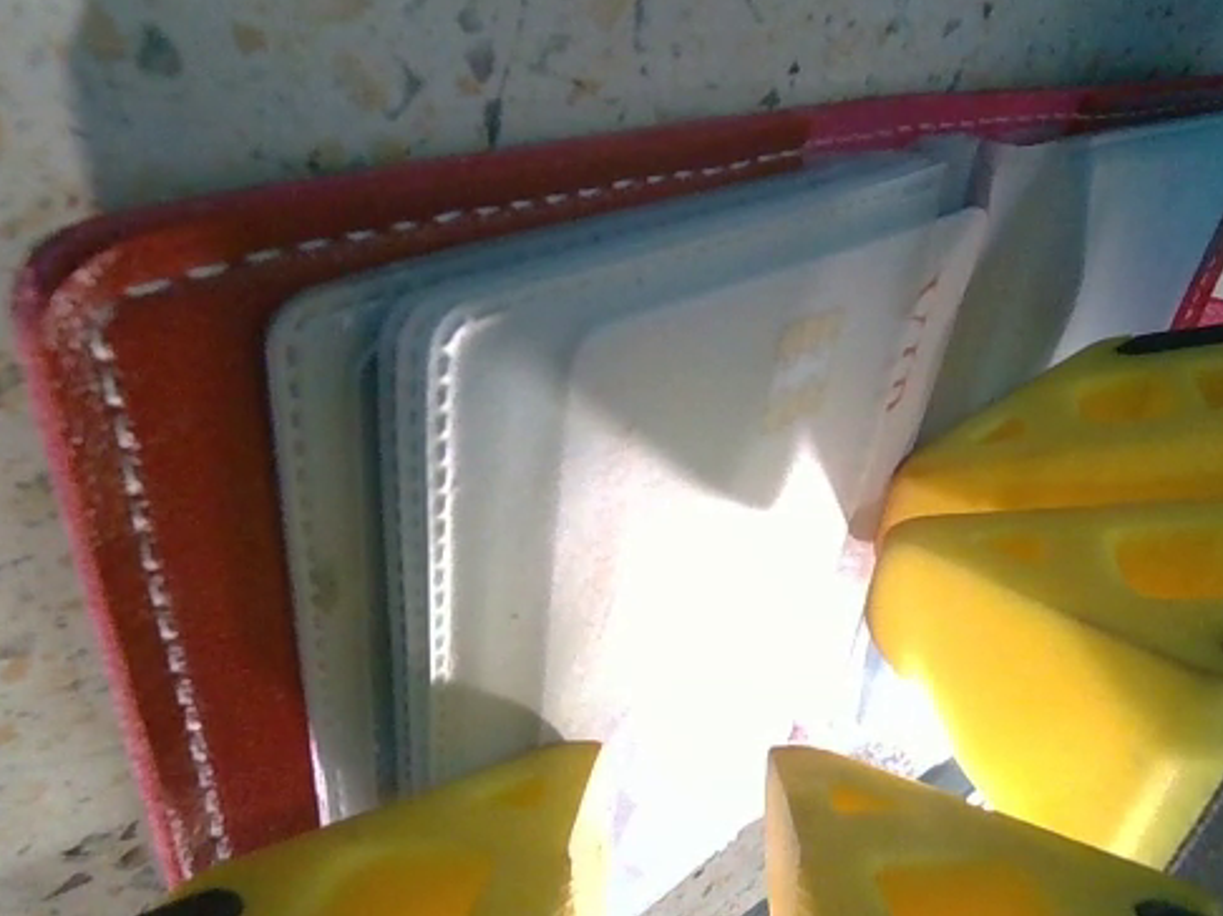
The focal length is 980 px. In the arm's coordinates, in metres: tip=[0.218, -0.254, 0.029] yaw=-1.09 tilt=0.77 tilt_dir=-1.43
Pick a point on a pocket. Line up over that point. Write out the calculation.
Pocket: at (811, 351)
Going straight down, the gripper lands at: (626, 736)
Offset right in the picture ≈ 0.023 m
Offset up in the picture ≈ 0.037 m
Picture right, in the arm's axes = (cos(yaw), sin(yaw)) = (cos(-1.09), sin(-1.09)) = (0.462, -0.887)
Picture up, in the arm's axes = (-sin(yaw), cos(yaw)) = (0.887, 0.462)
Move = offset right × picture right + offset up × picture up = 0.023 × (0.462, -0.887) + 0.037 × (0.887, 0.462) = (0.043, -0.003) m
Goal = tip + move = (0.218, -0.254) + (0.043, -0.003) = (0.261, -0.257) m
Distance to move = √(0.043² + (-0.003)²) = 0.043 m
Lined up to begin with (within 0.02 m)? 0.043 ≥ 0.02, so no
